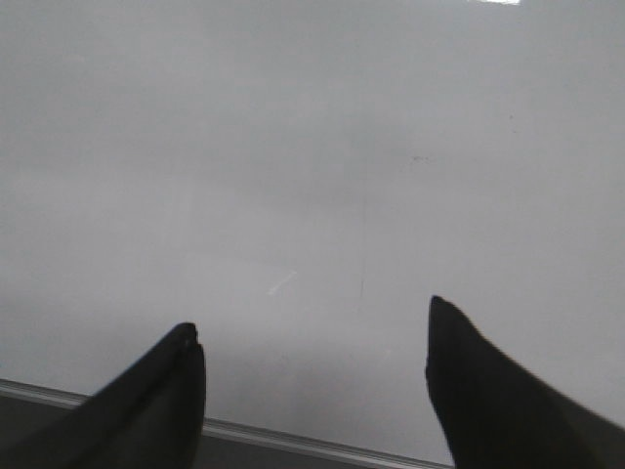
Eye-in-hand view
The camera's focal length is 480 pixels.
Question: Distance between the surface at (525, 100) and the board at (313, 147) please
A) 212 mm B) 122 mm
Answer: B

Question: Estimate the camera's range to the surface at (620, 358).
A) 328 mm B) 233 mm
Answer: A

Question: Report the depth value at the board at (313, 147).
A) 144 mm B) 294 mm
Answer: B

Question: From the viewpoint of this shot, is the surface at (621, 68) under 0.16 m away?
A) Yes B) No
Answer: B

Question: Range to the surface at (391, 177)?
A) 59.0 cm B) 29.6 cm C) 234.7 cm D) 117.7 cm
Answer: B

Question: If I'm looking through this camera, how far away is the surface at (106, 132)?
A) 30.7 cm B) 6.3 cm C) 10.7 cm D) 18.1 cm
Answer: A

